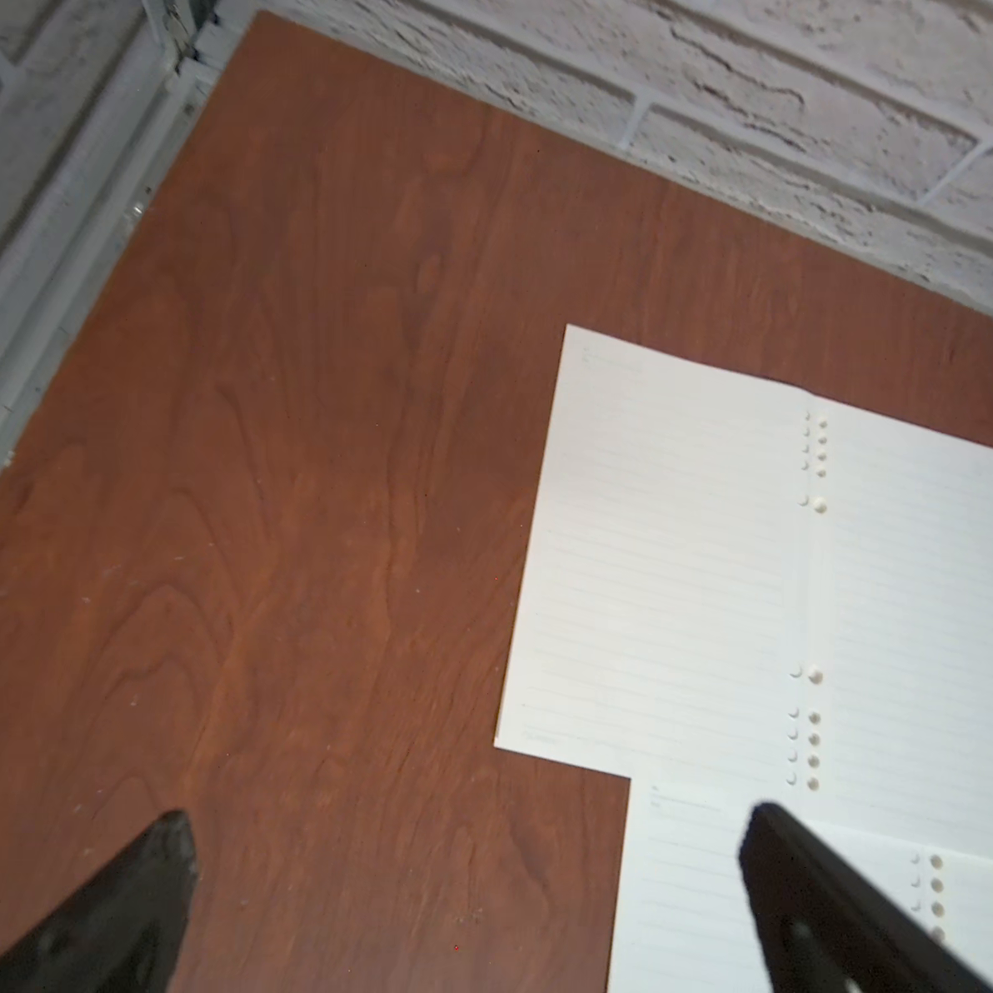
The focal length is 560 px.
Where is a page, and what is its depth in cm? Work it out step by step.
Position in the image: (657, 641)
Edge pixels: (640, 773), (708, 368)
Size in the image = sqrt((708 - 640)^2 + (773 - 368)^2) = 411 px
Physical size: about 21.0 cm
Distance from the camera = focal length * physical size / size in the image = 560 * 21.0 / 411 = 28.6 cm
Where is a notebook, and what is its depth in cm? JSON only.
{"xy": [785, 609], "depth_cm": 29.5}
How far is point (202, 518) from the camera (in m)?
0.27
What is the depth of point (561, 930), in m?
0.24
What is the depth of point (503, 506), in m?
0.29
